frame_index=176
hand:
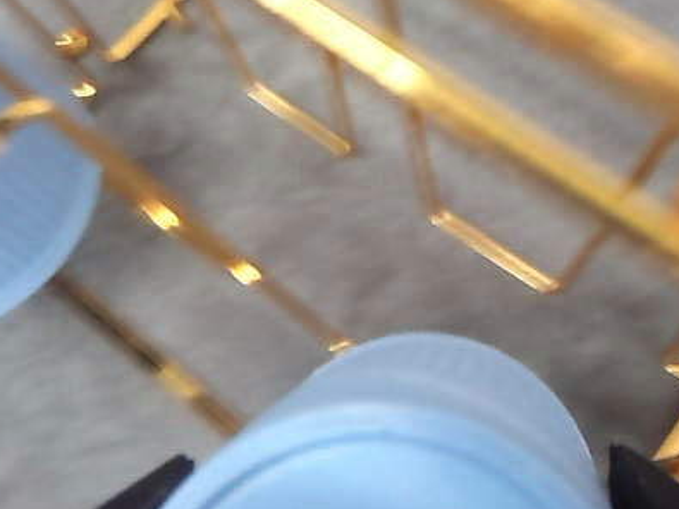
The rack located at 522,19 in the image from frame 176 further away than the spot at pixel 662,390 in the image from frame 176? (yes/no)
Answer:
Yes.
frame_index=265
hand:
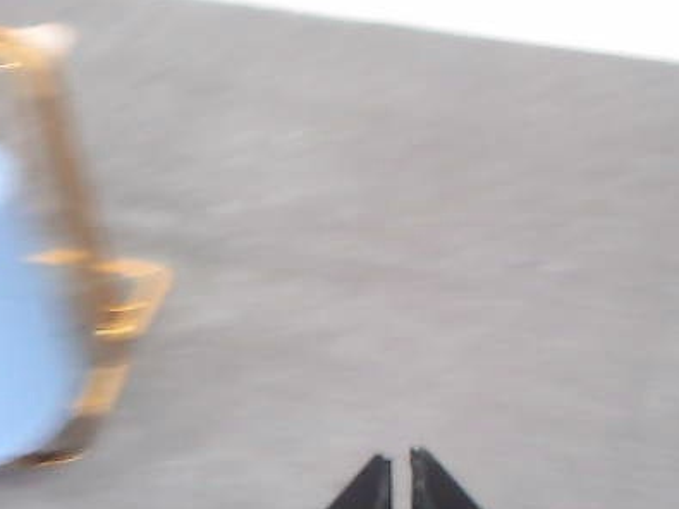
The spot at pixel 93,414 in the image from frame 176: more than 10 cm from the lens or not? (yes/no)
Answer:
Yes.
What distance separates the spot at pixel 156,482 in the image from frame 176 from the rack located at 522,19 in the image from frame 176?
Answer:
About 19.7 cm.
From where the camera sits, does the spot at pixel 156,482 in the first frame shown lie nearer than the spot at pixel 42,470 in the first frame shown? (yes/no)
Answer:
Yes.
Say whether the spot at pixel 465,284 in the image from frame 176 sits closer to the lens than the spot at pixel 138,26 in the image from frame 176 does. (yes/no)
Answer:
Yes.
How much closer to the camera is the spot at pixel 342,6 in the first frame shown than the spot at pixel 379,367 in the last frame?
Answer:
13.0 cm.
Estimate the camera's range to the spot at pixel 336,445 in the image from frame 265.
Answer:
About 36.7 cm.
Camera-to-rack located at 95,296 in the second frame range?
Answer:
About 38.2 cm.
